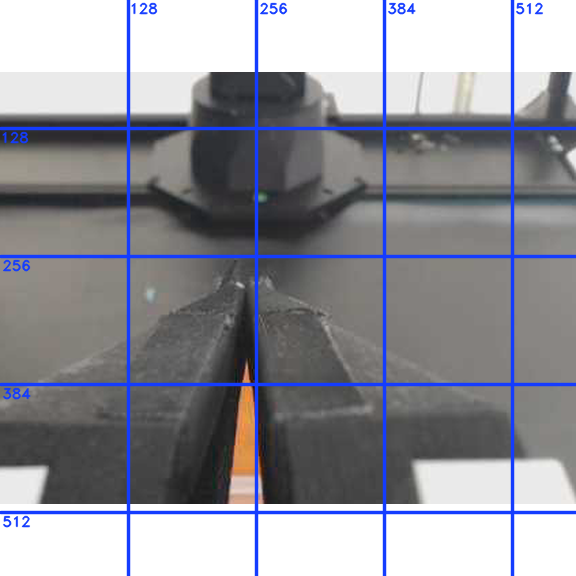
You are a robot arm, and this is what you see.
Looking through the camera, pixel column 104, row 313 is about 654 millimeters away.
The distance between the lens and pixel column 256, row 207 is 769 millimeters.
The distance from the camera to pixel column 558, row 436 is 550 millimeters.
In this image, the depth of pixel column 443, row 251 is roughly 748 millimeters.
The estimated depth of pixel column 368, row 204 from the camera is 823 millimeters.
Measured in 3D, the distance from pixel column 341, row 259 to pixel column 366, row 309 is 78 millimeters.
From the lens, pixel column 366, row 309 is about 667 millimeters away.
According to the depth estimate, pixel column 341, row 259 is 732 millimeters from the camera.
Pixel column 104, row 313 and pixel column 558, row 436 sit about 334 millimeters from each other.
